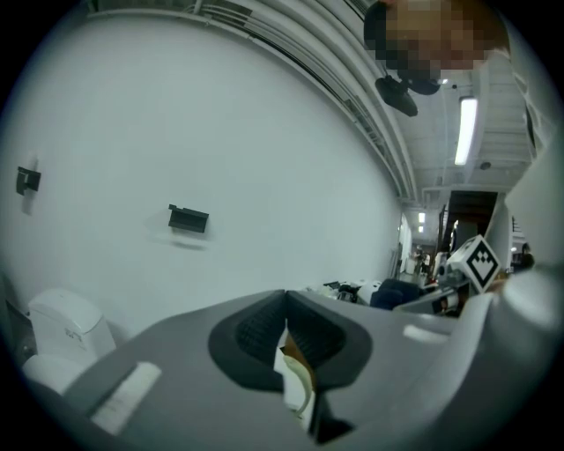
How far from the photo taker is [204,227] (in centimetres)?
60.6

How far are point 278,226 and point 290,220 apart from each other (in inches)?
3.94

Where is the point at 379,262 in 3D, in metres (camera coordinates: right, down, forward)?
(1.751, 0.706, 2.112)

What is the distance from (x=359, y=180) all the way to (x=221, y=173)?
1.535m

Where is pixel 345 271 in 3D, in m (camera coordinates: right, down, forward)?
(0.694, 0.534, 1.389)

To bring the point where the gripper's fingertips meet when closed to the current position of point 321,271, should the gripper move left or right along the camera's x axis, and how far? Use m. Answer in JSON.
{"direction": "right", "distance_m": 0.318}

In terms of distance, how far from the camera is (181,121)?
19.00 inches

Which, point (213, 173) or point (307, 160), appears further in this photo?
point (307, 160)

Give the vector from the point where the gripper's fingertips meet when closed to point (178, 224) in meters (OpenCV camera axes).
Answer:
(-0.467, -0.057, 0.373)

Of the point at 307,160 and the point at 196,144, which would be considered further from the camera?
the point at 307,160

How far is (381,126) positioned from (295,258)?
190.9 centimetres

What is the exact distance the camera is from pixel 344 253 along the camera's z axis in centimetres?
133.3

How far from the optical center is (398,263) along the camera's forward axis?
2805 millimetres

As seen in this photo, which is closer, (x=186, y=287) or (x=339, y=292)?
(x=186, y=287)

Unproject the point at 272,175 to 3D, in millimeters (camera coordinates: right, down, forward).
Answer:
(-78, -317, 820)

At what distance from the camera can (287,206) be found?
0.897 m

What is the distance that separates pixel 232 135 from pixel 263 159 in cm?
23.6

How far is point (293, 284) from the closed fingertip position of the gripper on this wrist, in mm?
939

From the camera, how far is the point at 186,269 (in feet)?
1.868

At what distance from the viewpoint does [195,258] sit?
59.5 centimetres

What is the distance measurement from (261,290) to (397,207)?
3772mm

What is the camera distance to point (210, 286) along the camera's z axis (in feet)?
2.088

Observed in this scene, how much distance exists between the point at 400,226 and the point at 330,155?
3692mm

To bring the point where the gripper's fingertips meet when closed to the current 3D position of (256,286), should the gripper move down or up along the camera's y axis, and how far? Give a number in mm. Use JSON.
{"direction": "down", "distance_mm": 342}

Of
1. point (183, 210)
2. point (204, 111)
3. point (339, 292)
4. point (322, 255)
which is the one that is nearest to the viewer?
point (183, 210)

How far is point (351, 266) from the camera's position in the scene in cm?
144.8

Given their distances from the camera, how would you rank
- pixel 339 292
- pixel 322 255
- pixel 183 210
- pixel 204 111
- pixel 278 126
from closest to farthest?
pixel 183 210 < pixel 204 111 < pixel 278 126 < pixel 339 292 < pixel 322 255
